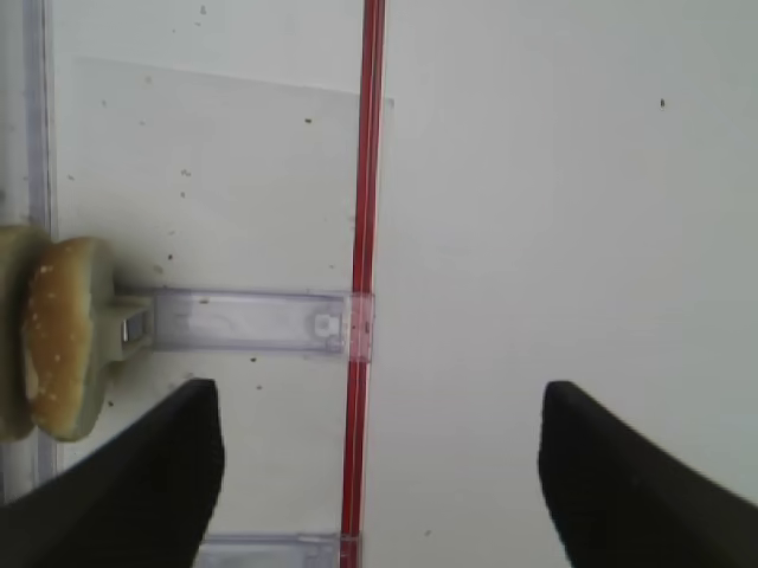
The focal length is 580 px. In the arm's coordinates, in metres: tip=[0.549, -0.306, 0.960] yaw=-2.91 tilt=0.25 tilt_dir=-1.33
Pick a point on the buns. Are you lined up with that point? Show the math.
Buns: pixel (66, 339)
Going straight down, the gripper lands at: (379, 281)
Error right in the picture ~ -0.119 m
Error up in the picture ~ -0.010 m
Picture right, in the arm's axes = (cos(yaw), sin(yaw)) = (cos(-2.91), sin(-2.91)) = (-0.973, -0.230)
Picture up, in the arm's axes = (-sin(yaw), cos(yaw)) = (0.230, -0.973)
Move = error right * picture right + error up * picture up = -0.119 * (-0.973, -0.230) + (-0.010) * (0.230, -0.973) = (0.113, 0.037) m
New position = tip + move = (0.549, -0.306) + (0.113, 0.037) = (0.662, -0.269) m
Distance to move = sqrt(0.113**2 + 0.037**2) = 0.119 m
Lined up (within 0.02 m)? 0.119 >= 0.02, so no
